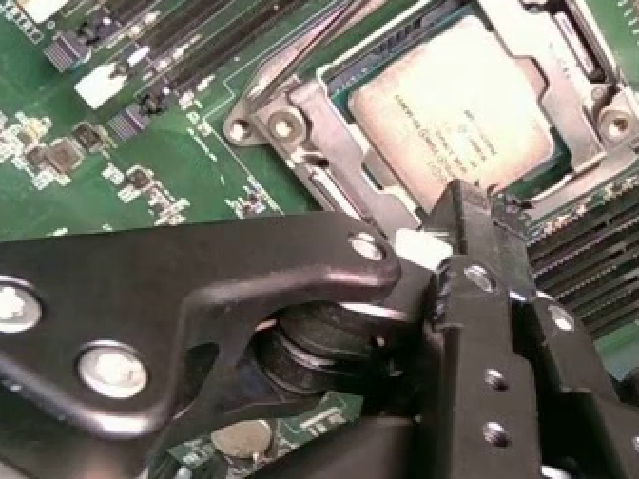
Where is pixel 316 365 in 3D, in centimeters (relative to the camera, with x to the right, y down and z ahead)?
(0.0, 1.9, 11.3)

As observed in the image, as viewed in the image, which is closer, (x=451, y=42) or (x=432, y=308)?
(x=432, y=308)

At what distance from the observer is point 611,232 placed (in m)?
0.201

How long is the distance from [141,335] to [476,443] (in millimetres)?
37

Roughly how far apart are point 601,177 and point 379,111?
0.062 metres

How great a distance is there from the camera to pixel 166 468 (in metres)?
0.275

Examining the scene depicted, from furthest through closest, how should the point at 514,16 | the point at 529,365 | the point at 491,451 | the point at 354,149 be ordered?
1. the point at 354,149
2. the point at 514,16
3. the point at 529,365
4. the point at 491,451

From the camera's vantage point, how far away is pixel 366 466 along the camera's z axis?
0.080 meters

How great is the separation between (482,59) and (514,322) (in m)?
0.081

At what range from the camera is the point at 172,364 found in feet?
0.261

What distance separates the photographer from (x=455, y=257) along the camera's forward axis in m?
0.129

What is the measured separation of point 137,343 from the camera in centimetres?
8.0

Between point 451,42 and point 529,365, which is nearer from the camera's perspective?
point 529,365

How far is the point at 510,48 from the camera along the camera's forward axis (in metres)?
0.175

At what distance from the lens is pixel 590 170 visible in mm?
192

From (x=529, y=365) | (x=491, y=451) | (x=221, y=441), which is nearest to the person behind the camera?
(x=491, y=451)

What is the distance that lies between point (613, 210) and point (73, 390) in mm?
165

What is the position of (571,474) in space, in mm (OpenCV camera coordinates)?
(31, 29, 88)

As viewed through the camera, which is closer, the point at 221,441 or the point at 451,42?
the point at 451,42

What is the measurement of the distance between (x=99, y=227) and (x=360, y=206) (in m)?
0.075

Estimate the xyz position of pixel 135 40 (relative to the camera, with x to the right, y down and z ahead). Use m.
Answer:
(-0.043, -0.048, 0.189)

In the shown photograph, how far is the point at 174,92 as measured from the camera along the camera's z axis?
19.4 cm
